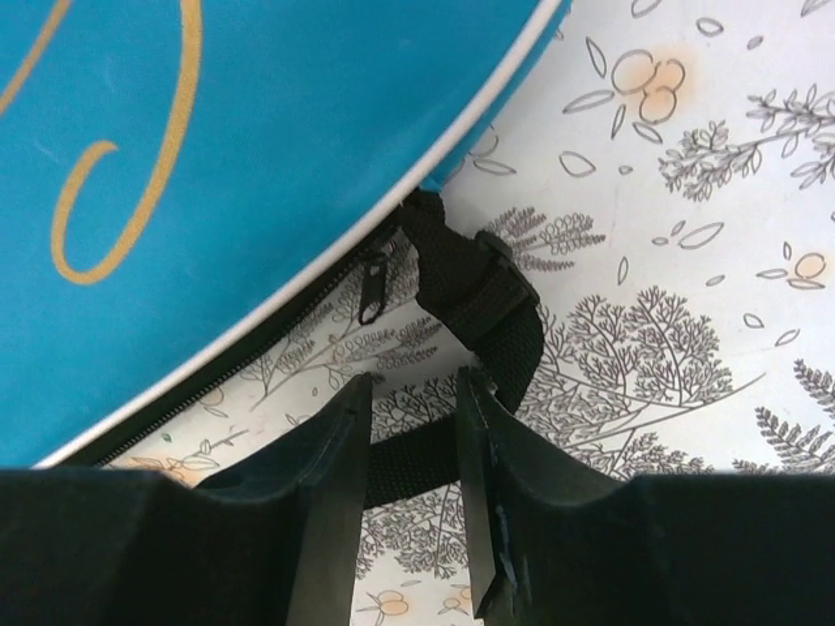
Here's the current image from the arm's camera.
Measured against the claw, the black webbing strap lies right.
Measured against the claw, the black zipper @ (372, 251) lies left.
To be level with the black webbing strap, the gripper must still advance 0.01 m.
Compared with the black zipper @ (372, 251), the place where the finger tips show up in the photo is lower.
